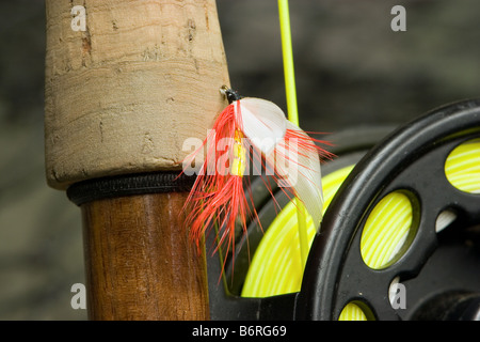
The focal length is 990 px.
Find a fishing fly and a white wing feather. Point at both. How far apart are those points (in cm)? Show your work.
Fishing fly: at (248, 157), depth ~ 14.7 cm
White wing feather: at (262, 123), depth ~ 13.9 cm
Difference across the image ~ 0.5 cm
Depth difference = 14.7 - 13.9 = 0.8 cm
Distance = sqrt(difference across the image**2 + depth difference**2) = sqrt(0.5**2 + 0.8**2) = 0.9 cm
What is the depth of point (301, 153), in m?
0.141
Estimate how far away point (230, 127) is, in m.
0.139
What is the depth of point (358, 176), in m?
0.138
